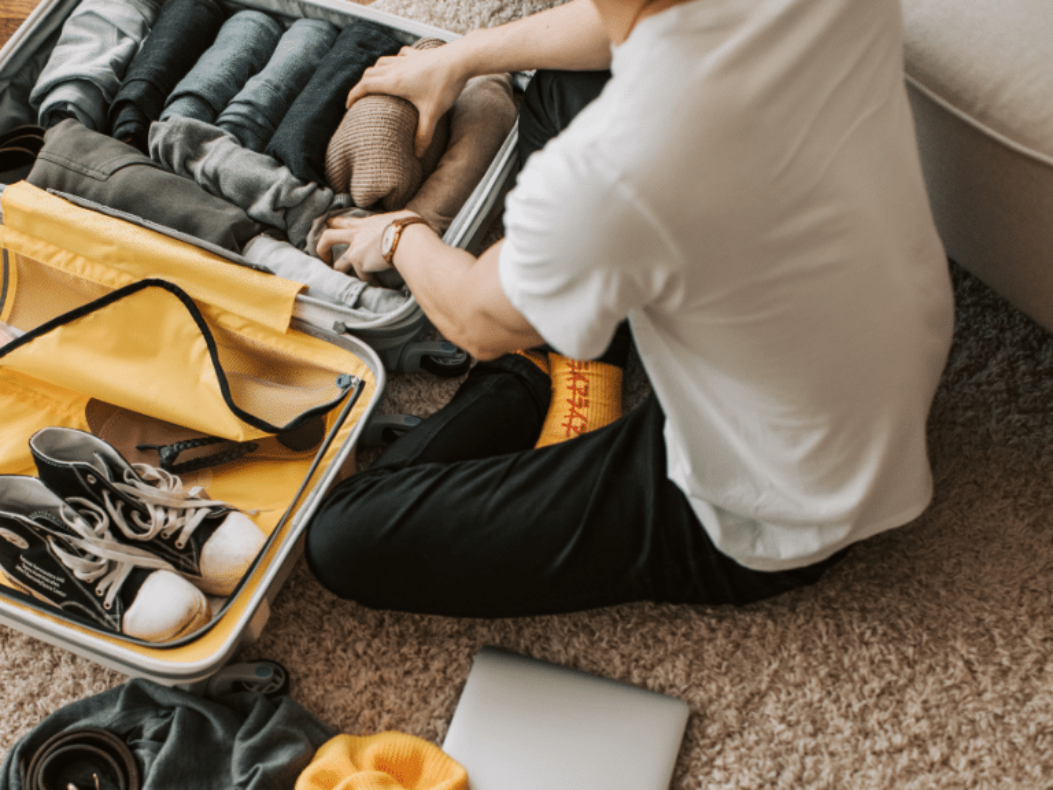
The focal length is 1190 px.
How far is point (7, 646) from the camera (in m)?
1.293
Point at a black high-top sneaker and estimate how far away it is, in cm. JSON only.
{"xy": [84, 563], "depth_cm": 116.4}
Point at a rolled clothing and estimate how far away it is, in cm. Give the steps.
Pixel: (136, 187)
Opposite edges: (44, 148), (254, 235)
Size in the image = √((254 − 44)² + (235 − 148)²) = 227 px
True size ≈ 25.6 cm
Depth = focal length × true size / size in the image = 1190 × 25.6 / 227 = 134.2 cm
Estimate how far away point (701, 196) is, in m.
0.758
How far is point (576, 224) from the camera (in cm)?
77.6
